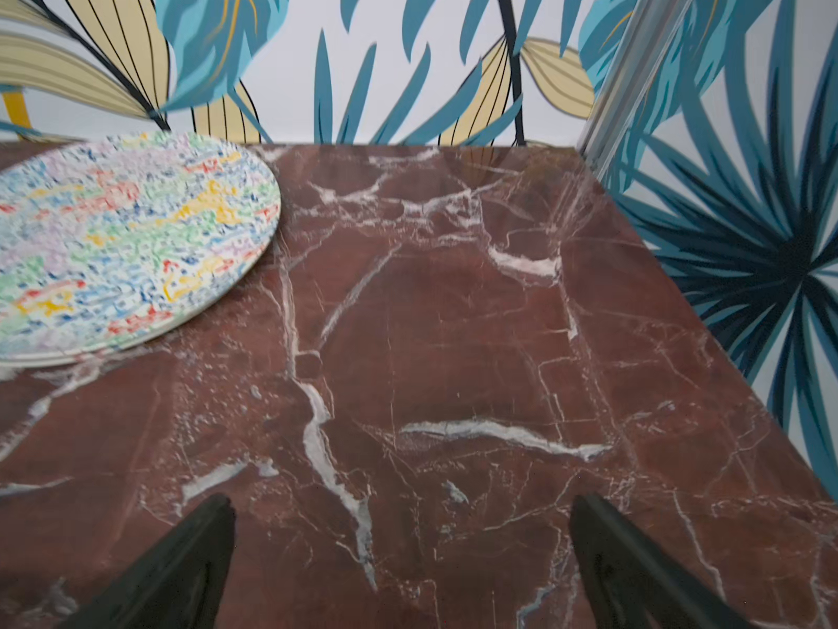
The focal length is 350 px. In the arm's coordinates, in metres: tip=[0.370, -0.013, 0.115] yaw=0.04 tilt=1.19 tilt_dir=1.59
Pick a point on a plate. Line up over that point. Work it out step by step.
Plate: at (87, 250)
Where the gripper would land: (388, 572)
Gap right in the image ≈ -0.250 m
Gap up in the image ≈ 0.192 m
Image right, in the arm's axes = (cos(yaw), sin(yaw)) = (cos(0.04), sin(0.04)) = (0.999, 0.040)
Image up, in the arm's axes = (-sin(yaw), cos(yaw)) = (-0.040, 0.999)
Move = gap right * image right + gap up * image up = -0.250 * (0.999, 0.040) + 0.192 * (-0.040, 0.999) = (-0.257, 0.182) m
New position = tip + move = (0.370, -0.013) + (-0.257, 0.182) = (0.113, 0.169) m
Length of the move = sqrt((-0.257)^2 + 0.182^2) = 0.315 m
Lined up to begin with (within 0.02 m)? 0.315 >= 0.02, so no
